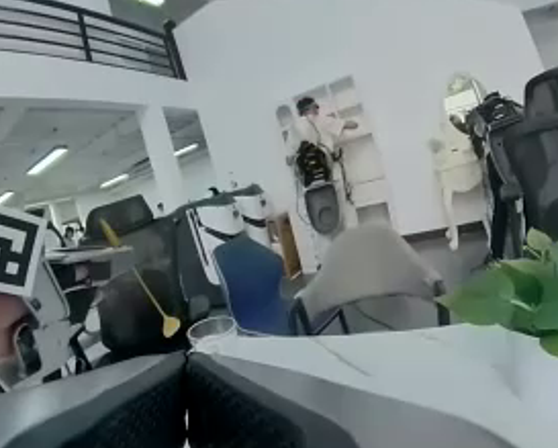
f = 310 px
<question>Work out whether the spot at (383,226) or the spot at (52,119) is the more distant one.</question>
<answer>It's the spot at (52,119).</answer>
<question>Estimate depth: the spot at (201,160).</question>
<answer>About 573 centimetres from the camera.</answer>
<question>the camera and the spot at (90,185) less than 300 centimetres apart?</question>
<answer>Nope.</answer>
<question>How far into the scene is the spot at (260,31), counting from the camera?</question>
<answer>That's 321 centimetres.</answer>
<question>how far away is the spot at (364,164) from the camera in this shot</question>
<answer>Maybe 310 centimetres.</answer>
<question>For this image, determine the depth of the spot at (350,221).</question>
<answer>Looks like 274 centimetres.</answer>
